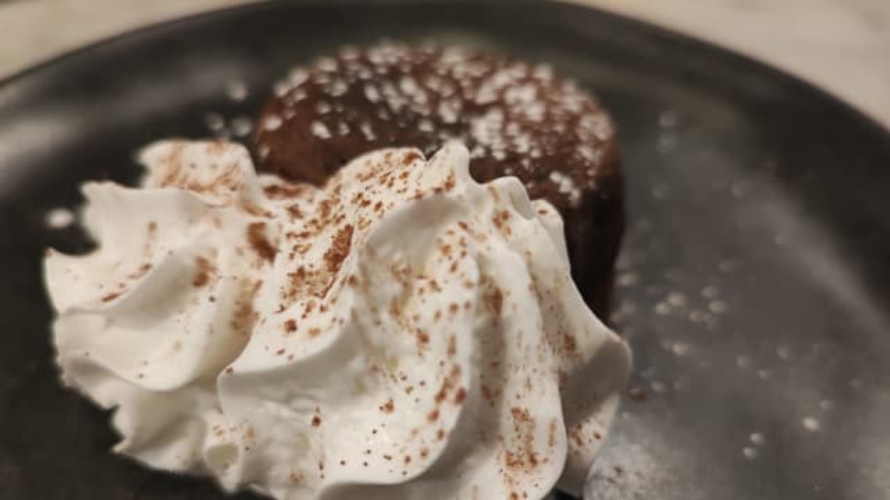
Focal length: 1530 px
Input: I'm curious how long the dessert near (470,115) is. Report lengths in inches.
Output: 2.7 inches
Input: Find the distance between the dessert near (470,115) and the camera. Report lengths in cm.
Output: 29.5 centimetres
